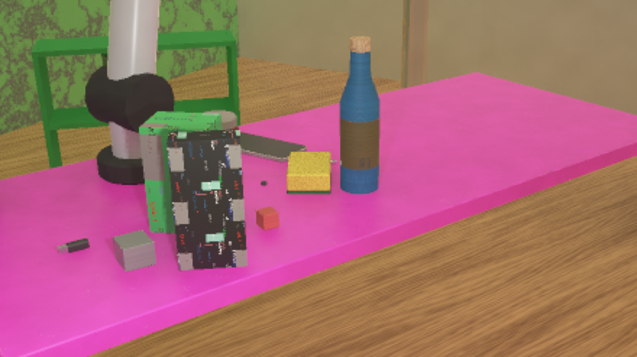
Q1. Between the spot at pixel (364, 354) and the block @ (133, 250), what's closest to the camera?
A1. The block @ (133, 250)

Q2. Who's closer to the camera, the spot at pixel (485, 340) or the bottle @ (359, 123)?
A2. The bottle @ (359, 123)

Q3. the camera and the box @ (207, 198) less than 0.5 meters apart? Write 1 for yes and 0 for no.
A3. 0

Q4. What's the range from the camera to the sponge @ (309, 174), in m?
A4. 1.20 meters

Q5. Camera distance of the spot at pixel (214, 353), in m?
A5. 2.22 meters

Q6. Could you figure out which of the spot at pixel (122, 99) and the spot at pixel (48, 132) is farther away?
A6. The spot at pixel (48, 132)

Q7. What depth would a depth sensor at the camera report for the spot at pixel (262, 223), in m?
A7. 1.10 meters

Q8. How far apart, point to point, are the sponge @ (309, 174) and the block @ (133, 250), in m?
A8. 0.32 meters

